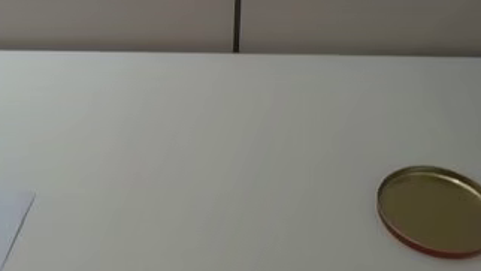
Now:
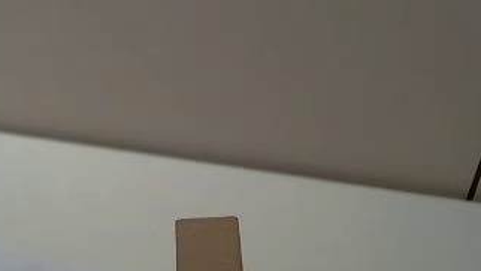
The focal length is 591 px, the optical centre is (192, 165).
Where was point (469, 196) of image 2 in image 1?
[234, 50]
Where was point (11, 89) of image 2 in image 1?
out of view
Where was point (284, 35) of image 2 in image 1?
out of view
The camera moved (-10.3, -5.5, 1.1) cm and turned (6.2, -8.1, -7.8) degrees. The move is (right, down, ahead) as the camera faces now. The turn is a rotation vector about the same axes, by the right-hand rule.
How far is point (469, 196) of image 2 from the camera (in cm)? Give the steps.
In image 1: (234, 50)
Lens distortion: small
Without the rotation = (234, 50) rotated by (-6.2, 8.1, 7.8) degrees = (329, 126)
Shift in x = 329 - 469 = -140 px
Pixels from centre = 329 - 192 = 137 px
Depth = (focal length × move right - pixels from centre × move ahead) / shift = (591 × (-10.3) - 137 × 1.1) / (-140) = (-6087.3 - 150.7) / (-140) = -6238 / (-140) = 44.6 cm
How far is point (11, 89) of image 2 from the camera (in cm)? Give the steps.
In image 1: out of view, so can't triangulate
Depth by eye ≈ 49.0 cm
